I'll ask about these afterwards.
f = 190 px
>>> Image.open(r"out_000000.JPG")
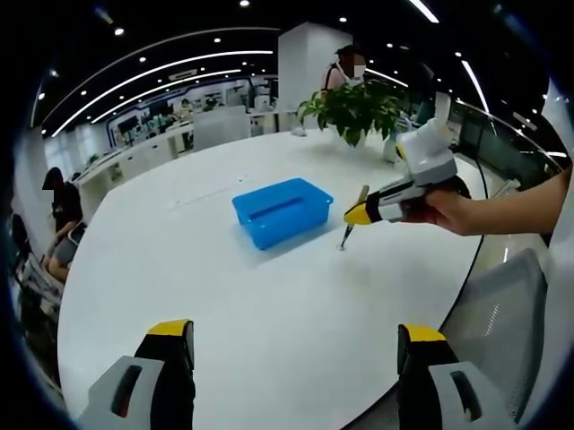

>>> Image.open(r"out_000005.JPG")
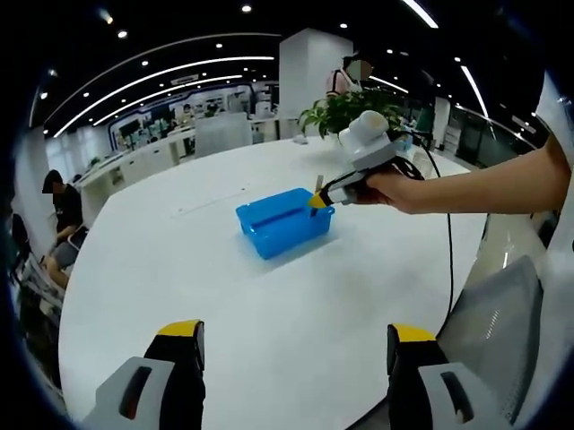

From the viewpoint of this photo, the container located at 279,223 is 418 millimetres away.
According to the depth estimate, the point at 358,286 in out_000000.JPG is 274 millimetres from the camera.
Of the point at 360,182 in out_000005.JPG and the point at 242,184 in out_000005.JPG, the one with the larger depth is the point at 242,184 in out_000005.JPG.
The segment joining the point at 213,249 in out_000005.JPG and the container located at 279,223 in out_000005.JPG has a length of 155 millimetres.
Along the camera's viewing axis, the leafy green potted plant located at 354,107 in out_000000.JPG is 512 millimetres out.
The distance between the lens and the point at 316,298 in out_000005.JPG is 278 millimetres.
